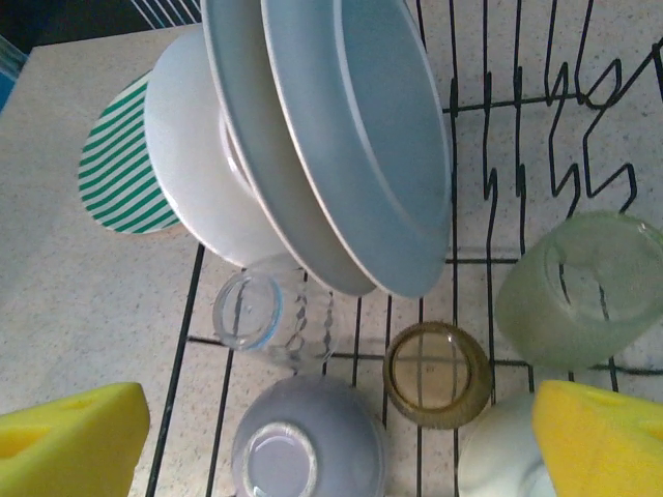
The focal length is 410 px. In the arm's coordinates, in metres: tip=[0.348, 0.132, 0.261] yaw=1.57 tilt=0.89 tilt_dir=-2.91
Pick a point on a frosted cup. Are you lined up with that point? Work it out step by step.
Frosted cup: at (580, 290)
Where the gripper would land if it went straight down: (414, 415)
Gap right in the picture: about 0.086 m
Gap up in the picture: about 0.053 m
Picture right, in the arm's axes = (cos(yaw), sin(yaw)) = (cos(1.57), sin(1.57)) = (0.001, 1.000)
Picture up, in the arm's axes = (-sin(yaw), cos(yaw)) = (-1.000, 0.001)
Move = gap right * picture right + gap up * picture up = 0.086 * (0.001, 1.000) + 0.053 * (-1.000, 0.001) = (-0.053, 0.086) m
Goal = tip + move = (0.348, 0.132) + (-0.053, 0.086) = (0.295, 0.218) m
Length of the move = sqrt((-0.053)^2 + 0.086^2) = 0.101 m
Lined up (within 0.02 m)? 0.101 >= 0.02, so no
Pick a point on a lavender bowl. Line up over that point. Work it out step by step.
Lavender bowl: at (300, 445)
Where the gripper would land if it went straight down: (414, 415)
Gap right in the picture: about -0.071 m
Gap up in the picture: about -0.016 m
Picture right, in the arm's axes = (cos(yaw), sin(yaw)) = (cos(1.57), sin(1.57)) = (0.001, 1.000)
Picture up, in the arm's axes = (-sin(yaw), cos(yaw)) = (-1.000, 0.001)
Move = gap right * picture right + gap up * picture up = -0.071 * (0.001, 1.000) + (-0.016) * (-1.000, 0.001) = (0.016, -0.071) m
Goal = tip + move = (0.348, 0.132) + (0.016, -0.071) = (0.364, 0.061) m
Length of the move = sqrt(0.016^2 + (-0.071)^2) = 0.073 m
Lined up before the move (within 0.02 m)? 0.073 >= 0.02, so no
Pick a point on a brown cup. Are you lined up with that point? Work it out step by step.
Brown cup: at (437, 375)
Where the gripper would land if it went straight down: (414, 415)
Gap right in the picture: about 0.015 m
Gap up in the picture: about 0.020 m
Picture right, in the arm's axes = (cos(yaw), sin(yaw)) = (cos(1.57), sin(1.57)) = (0.001, 1.000)
Picture up, in the arm's axes = (-sin(yaw), cos(yaw)) = (-1.000, 0.001)
Move = gap right * picture right + gap up * picture up = 0.015 * (0.001, 1.000) + 0.020 * (-1.000, 0.001) = (-0.020, 0.015) m
Goal = tip + move = (0.348, 0.132) + (-0.020, 0.015) = (0.328, 0.147) m
Length of the move = sqrt((-0.020)^2 + 0.015^2) = 0.025 m
Lined up (within 0.02 m)? 0.025 >= 0.02, so no
